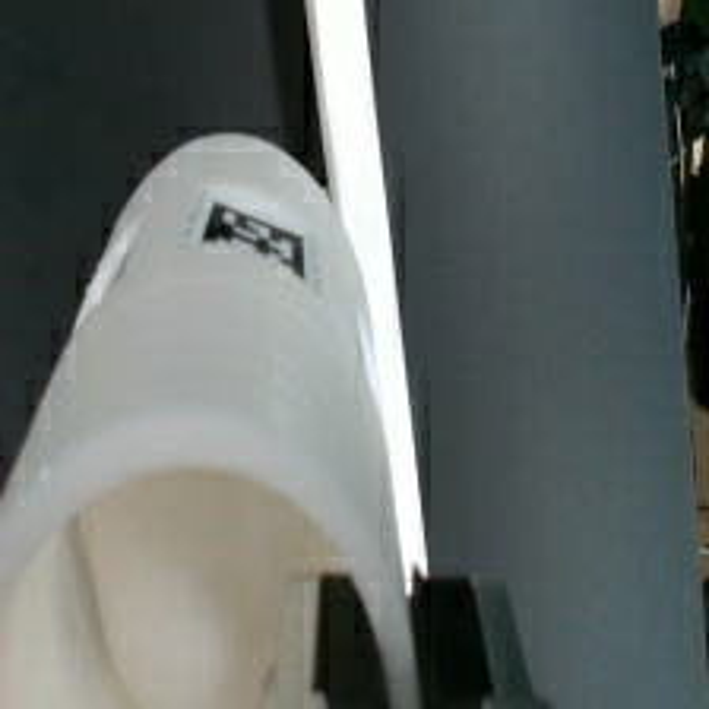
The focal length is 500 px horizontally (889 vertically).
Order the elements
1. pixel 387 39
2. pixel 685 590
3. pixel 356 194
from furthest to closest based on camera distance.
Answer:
pixel 685 590 → pixel 387 39 → pixel 356 194

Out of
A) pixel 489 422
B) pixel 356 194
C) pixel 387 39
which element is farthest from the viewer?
pixel 489 422

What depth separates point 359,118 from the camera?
0.695 feet

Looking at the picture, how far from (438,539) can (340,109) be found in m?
0.133

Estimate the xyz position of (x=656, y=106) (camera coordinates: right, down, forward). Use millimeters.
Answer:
(157, -72, 266)

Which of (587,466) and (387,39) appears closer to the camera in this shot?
(387,39)

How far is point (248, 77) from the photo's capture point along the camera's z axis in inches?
9.12

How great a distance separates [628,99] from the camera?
26.3 cm

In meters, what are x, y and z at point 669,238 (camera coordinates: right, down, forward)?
(0.168, -0.034, 0.272)

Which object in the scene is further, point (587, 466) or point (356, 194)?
point (587, 466)

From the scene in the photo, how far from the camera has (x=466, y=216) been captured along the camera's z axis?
9.97 inches

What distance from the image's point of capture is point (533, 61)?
0.832 feet

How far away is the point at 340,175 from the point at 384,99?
0.045 m

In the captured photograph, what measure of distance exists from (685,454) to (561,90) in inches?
5.37

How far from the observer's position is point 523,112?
255mm

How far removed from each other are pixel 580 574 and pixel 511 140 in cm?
13.8

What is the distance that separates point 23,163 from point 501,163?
222 mm

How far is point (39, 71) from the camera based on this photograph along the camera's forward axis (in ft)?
0.713

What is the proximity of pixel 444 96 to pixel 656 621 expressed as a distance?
0.206 m

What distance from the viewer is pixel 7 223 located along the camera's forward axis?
8.61 inches

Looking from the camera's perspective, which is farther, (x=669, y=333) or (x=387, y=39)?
(x=669, y=333)

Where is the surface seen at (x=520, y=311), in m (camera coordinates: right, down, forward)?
(0.084, -0.011, 0.261)

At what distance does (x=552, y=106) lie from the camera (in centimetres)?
25.7
